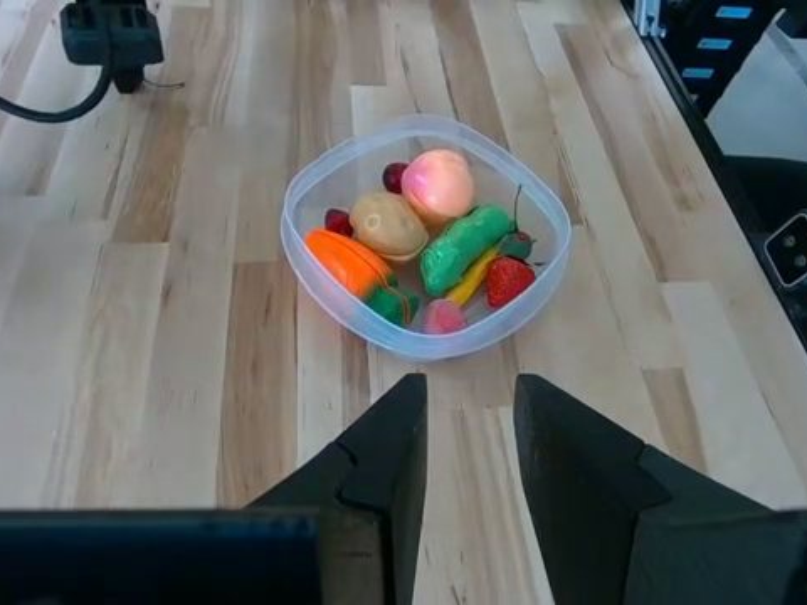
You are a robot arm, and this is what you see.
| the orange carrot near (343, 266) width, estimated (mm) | 27 |
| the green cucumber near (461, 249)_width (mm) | 29 |
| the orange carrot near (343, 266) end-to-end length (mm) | 60 |
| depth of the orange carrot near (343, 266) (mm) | 338 |
